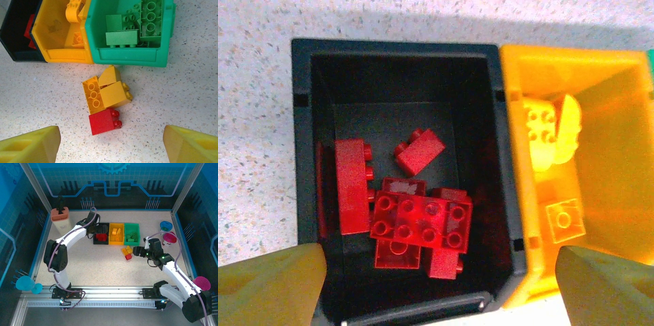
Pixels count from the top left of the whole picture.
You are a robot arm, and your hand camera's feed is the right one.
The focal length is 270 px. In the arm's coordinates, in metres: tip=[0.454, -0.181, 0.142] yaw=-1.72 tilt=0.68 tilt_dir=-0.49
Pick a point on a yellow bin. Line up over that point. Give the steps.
Yellow bin: at (518, 136)
Spot straight below the gripper: (407, 236)
Offset right in the image ≈ 0.061 m
Offset up in the image ≈ 0.062 m
Image right, in the arm's axes = (cos(yaw), sin(yaw)) = (cos(-1.72), sin(-1.72)) = (-0.149, -0.989)
Image up, in the arm's axes = (-sin(yaw), cos(yaw)) = (0.989, -0.149)
Move = offset right · image right + offset up · image up = 0.061 · (-0.149, -0.989) + 0.062 · (0.989, -0.149) = (0.052, -0.070) m
Goal = tip + move = (0.454, -0.181) + (0.052, -0.070) = (0.506, -0.251) m
Length of the move = √(0.052² + (-0.070)²) = 0.087 m
Lined up before moving (within 0.02 m)? 0.087 ≥ 0.02, so no
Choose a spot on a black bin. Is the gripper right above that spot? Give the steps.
Black bin: at (303, 136)
Spot straight below the gripper: (407, 236)
Offset right in the image ≈ -0.059 m
Offset up in the image ≈ 0.053 m
Image right, in the arm's axes = (cos(yaw), sin(yaw)) = (cos(-1.72), sin(-1.72)) = (-0.149, -0.989)
Image up, in the arm's axes = (-sin(yaw), cos(yaw)) = (0.989, -0.149)
Move = offset right · image right + offset up · image up = -0.059 · (-0.149, -0.989) + 0.053 · (0.989, -0.149) = (0.061, 0.050) m
Goal = tip + move = (0.454, -0.181) + (0.061, 0.050) = (0.515, -0.131) m
Length of the move = √(0.061² + 0.050²) = 0.079 m
Lined up (within 0.02 m)? 0.079 ≥ 0.02, so no
